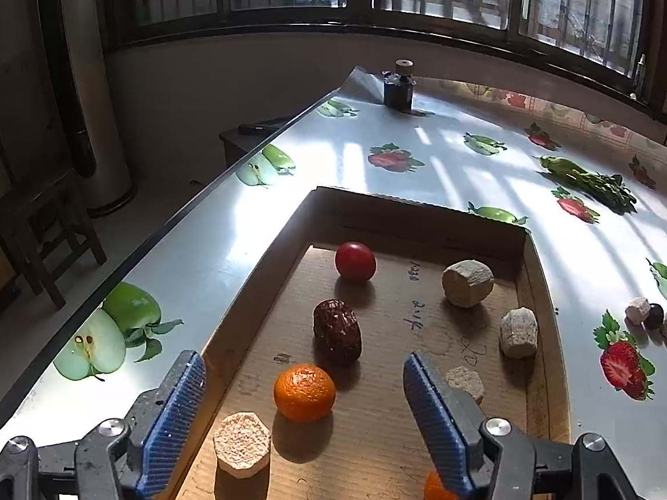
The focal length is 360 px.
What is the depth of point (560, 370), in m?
0.168
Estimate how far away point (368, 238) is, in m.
0.314
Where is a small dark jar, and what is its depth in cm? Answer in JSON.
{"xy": [398, 87], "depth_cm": 59.8}
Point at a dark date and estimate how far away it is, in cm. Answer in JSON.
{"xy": [336, 332], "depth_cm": 21.2}
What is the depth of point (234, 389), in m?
0.208
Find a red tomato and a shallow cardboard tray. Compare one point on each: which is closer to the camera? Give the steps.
Red tomato: at (355, 261), depth ≈ 26.0 cm
Shallow cardboard tray: at (542, 334), depth ≈ 20.3 cm
Compare the depths: 20.3 < 26.0
Closer to the camera: shallow cardboard tray
